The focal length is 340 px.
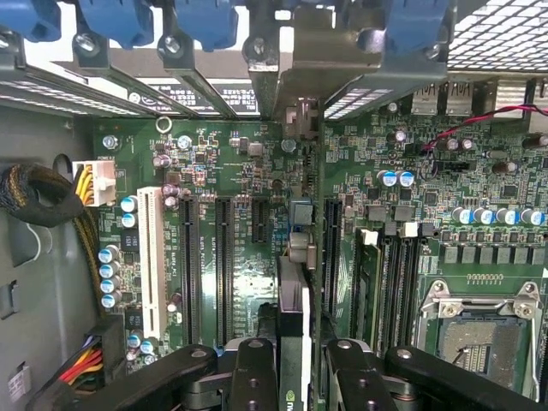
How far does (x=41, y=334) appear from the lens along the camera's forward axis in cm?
16.0

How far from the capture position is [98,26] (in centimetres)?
6.8

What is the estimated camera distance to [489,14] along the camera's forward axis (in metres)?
0.091

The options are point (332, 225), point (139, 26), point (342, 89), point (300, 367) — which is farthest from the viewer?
point (332, 225)

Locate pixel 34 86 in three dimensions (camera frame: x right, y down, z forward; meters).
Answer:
(-0.073, -0.038, 0.101)

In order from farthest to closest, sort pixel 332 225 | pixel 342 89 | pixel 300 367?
pixel 332 225 > pixel 300 367 > pixel 342 89

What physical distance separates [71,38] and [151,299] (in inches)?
5.80

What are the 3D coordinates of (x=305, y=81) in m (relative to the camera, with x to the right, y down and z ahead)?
(0.009, -0.036, 0.095)

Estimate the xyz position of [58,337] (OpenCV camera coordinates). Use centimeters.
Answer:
(-11.1, 6.7, 17.3)

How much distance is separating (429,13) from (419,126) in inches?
5.21

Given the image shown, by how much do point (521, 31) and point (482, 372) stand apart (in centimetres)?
19.8

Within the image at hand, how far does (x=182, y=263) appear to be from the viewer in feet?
0.650

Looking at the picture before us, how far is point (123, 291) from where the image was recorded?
0.200 m

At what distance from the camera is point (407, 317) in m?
0.204

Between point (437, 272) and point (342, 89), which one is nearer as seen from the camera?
point (342, 89)

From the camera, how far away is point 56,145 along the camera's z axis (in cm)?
16.8

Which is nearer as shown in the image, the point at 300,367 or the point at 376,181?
the point at 300,367

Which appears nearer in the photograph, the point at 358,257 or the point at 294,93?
the point at 294,93

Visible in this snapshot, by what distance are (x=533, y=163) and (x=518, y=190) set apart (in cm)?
1.7

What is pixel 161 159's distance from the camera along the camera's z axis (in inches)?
7.36

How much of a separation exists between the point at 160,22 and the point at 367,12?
46mm

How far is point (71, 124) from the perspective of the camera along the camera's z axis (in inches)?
7.04

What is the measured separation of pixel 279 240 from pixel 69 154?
0.123 m
